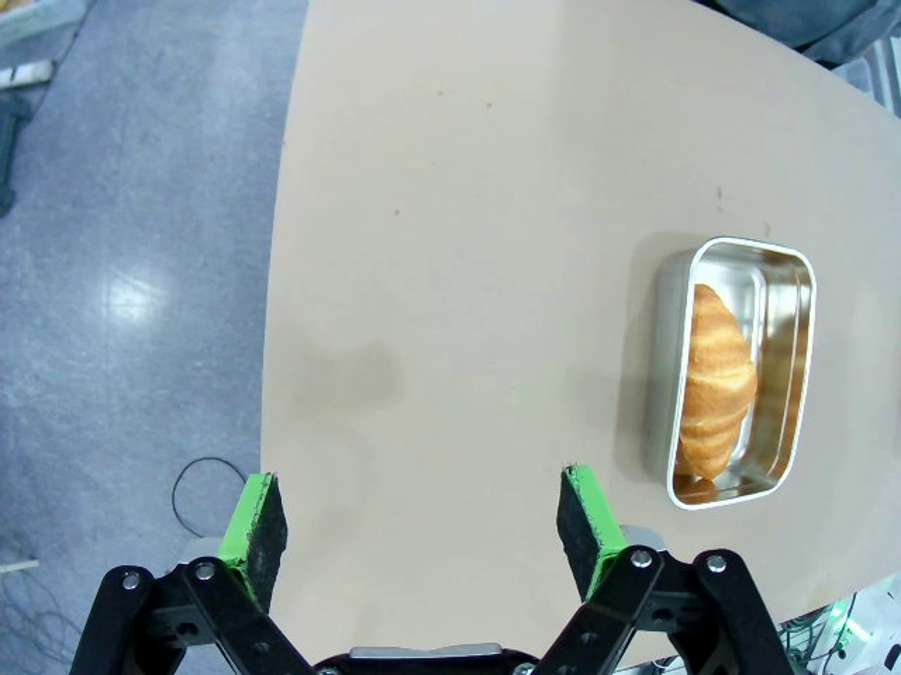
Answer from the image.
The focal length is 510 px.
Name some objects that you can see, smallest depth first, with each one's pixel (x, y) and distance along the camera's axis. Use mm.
croissant: [721, 380]; 309 mm
silver metal tray: [770, 290]; 346 mm

